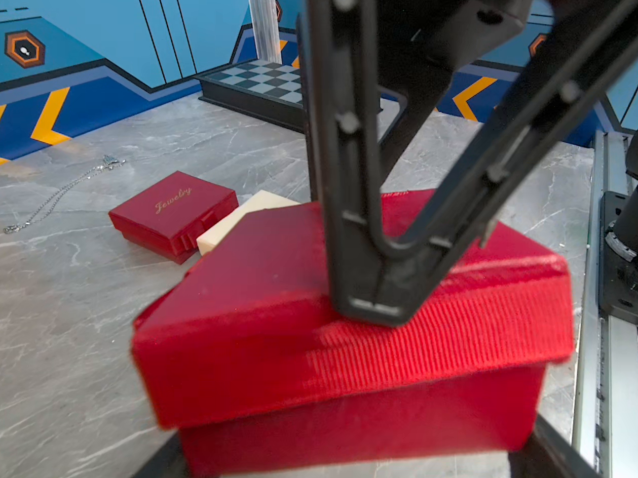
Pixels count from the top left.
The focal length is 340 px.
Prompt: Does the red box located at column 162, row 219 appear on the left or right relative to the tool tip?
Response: Left.

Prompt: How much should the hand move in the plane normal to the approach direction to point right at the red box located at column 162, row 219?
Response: 19.4 centimeters left / 5.4 centimeters down.

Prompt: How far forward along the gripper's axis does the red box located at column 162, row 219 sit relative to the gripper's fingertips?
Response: 23.0 centimeters.

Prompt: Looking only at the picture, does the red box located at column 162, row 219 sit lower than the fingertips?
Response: No.

